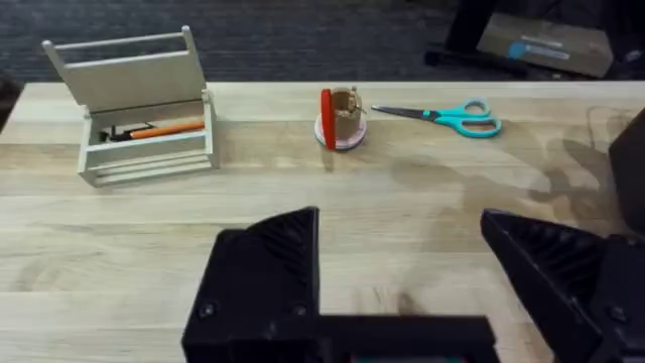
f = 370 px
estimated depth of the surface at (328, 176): 0.553 m
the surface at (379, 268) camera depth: 0.483 m
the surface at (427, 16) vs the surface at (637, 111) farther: the surface at (427, 16)
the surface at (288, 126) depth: 0.601 m
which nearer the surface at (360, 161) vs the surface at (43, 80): the surface at (360, 161)
